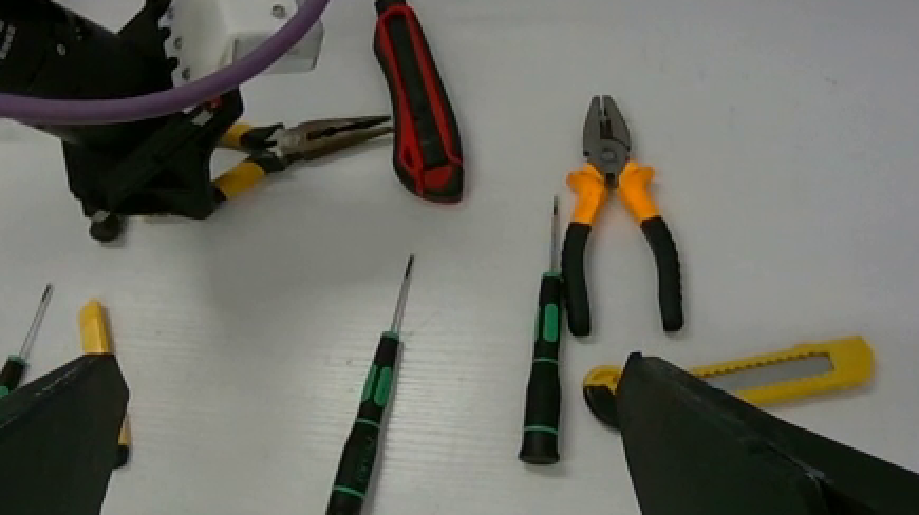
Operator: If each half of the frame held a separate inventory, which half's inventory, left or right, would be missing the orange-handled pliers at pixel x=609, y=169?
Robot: Left.
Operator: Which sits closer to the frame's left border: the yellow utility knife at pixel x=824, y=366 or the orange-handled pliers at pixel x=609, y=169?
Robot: The orange-handled pliers.
